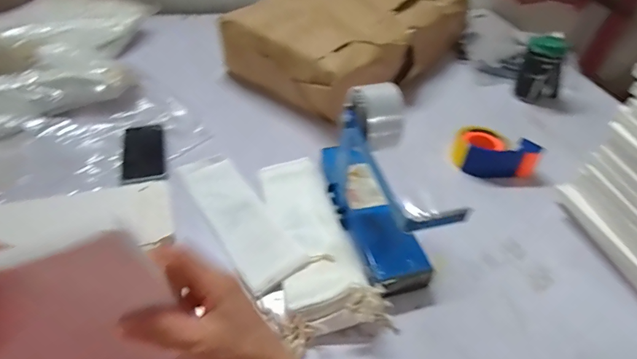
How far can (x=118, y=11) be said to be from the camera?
102.8 cm

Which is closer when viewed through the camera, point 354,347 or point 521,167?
point 354,347

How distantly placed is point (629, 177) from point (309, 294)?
48.4 cm

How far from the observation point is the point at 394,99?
0.530 meters

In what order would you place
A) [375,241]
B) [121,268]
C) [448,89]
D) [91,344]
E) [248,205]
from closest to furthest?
[121,268]
[91,344]
[375,241]
[248,205]
[448,89]

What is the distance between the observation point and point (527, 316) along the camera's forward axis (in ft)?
1.803

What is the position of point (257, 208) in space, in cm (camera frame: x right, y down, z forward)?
(-9.8, 4.6, 65.2)

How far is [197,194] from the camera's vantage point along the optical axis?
678mm

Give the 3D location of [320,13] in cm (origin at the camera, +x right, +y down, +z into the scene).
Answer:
(0.5, -40.5, 99.2)

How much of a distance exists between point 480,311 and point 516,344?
0.186 feet

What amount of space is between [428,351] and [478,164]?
1.198 ft

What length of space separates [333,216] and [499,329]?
0.918 ft

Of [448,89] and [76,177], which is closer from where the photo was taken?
[76,177]

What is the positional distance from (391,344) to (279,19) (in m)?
0.720

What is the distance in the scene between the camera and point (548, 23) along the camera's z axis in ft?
4.669

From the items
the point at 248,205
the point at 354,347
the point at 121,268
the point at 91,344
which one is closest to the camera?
the point at 121,268

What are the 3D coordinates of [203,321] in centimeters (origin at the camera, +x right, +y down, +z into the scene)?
(-8.1, 10.0, 28.8)

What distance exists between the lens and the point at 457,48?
1.141 meters

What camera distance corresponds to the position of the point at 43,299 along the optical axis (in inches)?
10.45

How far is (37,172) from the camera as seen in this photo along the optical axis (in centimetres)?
69.0

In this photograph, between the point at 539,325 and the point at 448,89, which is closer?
the point at 539,325

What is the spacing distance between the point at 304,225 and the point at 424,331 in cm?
22.5

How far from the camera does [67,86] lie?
2.629ft
